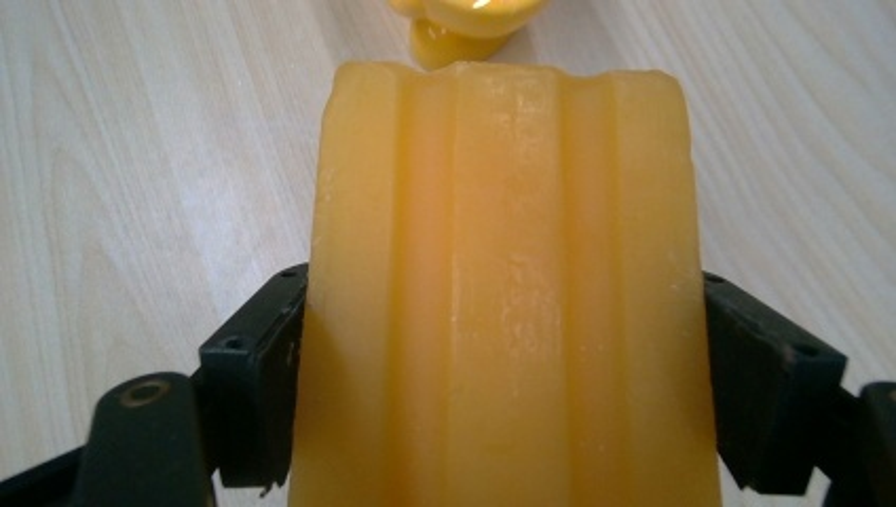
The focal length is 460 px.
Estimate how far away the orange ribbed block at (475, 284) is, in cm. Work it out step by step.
True span ≈ 6.8 cm
Edge pixels: (309, 284), (702, 284)
Apparent span = 702 - 309 = 393 px
Depth = focal length · true span / apparent span = 460 · 6.8 / 393 = 8.0 cm
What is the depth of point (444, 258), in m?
0.078
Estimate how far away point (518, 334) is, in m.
0.075
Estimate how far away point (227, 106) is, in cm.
18.4
